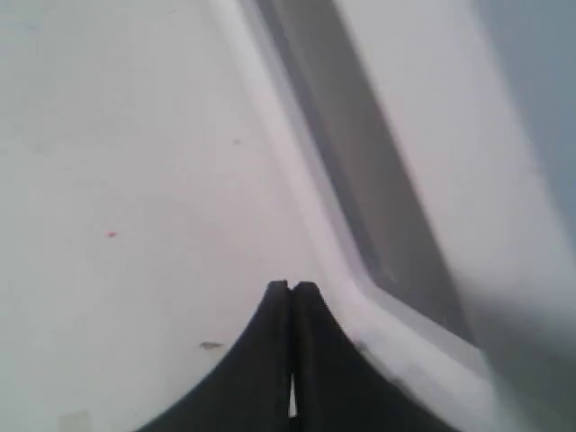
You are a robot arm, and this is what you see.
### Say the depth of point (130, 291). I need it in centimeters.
31.5 cm.

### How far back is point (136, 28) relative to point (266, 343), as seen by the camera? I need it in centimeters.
23.4 cm.

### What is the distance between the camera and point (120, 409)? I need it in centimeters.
31.1 cm.

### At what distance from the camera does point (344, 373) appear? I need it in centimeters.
7.5 cm.

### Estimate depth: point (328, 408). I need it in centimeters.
6.4 cm.

